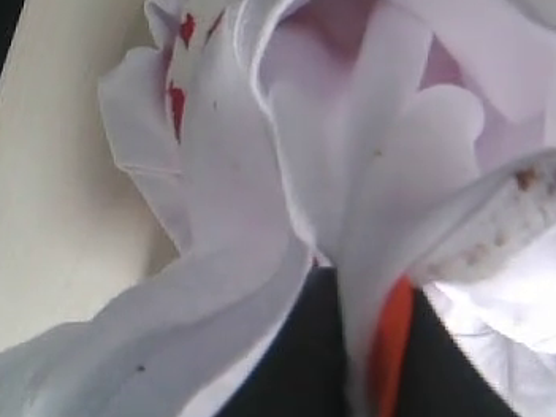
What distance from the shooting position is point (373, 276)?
112 millimetres

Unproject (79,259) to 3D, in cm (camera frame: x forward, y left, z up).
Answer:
(36.2, 8.6, -2.1)

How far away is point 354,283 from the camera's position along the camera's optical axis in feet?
0.365

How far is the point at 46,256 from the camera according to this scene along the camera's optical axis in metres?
0.359

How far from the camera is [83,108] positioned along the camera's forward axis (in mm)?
350

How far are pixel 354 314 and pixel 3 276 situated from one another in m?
0.285

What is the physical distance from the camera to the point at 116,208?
36.0 cm

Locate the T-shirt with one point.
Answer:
(376, 124)

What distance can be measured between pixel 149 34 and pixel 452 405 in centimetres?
29.3

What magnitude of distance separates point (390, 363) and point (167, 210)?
0.266 m

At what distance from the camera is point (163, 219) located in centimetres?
35.6

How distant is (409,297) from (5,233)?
0.930 feet

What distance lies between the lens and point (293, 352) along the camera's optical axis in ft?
0.306

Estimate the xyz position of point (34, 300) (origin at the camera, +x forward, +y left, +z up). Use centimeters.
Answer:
(36.2, 10.5, -3.9)

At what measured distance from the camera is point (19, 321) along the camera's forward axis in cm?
36.3
